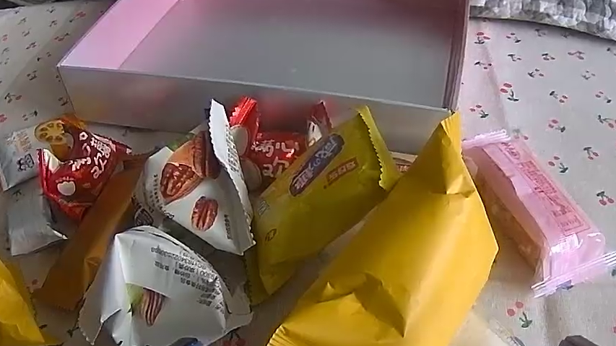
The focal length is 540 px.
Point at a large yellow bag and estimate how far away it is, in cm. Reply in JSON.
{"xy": [371, 330], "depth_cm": 16.8}
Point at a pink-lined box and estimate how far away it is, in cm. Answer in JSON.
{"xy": [295, 27], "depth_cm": 39.2}
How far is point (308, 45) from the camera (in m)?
0.374
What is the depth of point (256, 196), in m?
0.260
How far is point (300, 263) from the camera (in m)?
0.232
